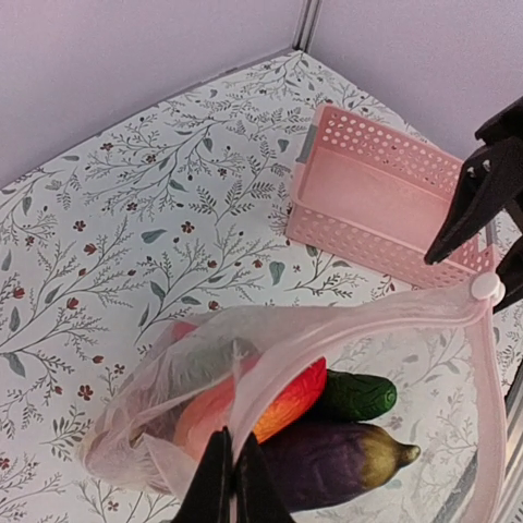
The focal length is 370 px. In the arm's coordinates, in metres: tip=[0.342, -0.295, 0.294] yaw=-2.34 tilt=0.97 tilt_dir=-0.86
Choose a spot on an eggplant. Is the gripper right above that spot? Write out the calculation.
Eggplant: at (324, 463)
Where the gripper would land: (198, 448)
Gap right in the image ≈ 0.066 m
Gap up in the image ≈ -0.012 m
Image right, in the arm's axes = (cos(yaw), sin(yaw)) = (cos(-2.34), sin(-2.34)) = (-0.696, -0.718)
Image up, in the arm's axes = (-sin(yaw), cos(yaw)) = (0.718, -0.696)
Move = gap right × image right + gap up × image up = 0.066 × (-0.696, -0.718) + (-0.012) × (0.718, -0.696) = (-0.055, -0.039) m
Goal = tip + move = (0.342, -0.295) + (-0.055, -0.039) = (0.287, -0.334) m
Length of the move = √((-0.055)² + (-0.039)²) = 0.067 m
Lined up (within 0.02 m)? 0.067 ≥ 0.02, so no
